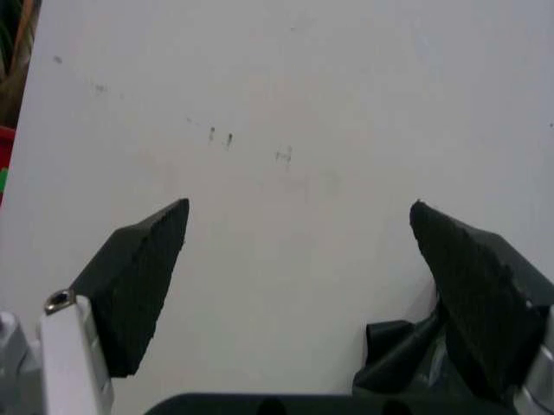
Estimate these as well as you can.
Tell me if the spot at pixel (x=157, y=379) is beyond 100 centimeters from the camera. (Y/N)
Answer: N
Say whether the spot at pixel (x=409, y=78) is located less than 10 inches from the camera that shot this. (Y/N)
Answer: N
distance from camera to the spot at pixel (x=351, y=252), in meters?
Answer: 0.478
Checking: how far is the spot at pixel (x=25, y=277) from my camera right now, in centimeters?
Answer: 43.3
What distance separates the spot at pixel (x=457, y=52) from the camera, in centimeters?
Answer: 50.1
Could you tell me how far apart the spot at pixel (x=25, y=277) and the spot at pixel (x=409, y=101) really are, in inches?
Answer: 26.1
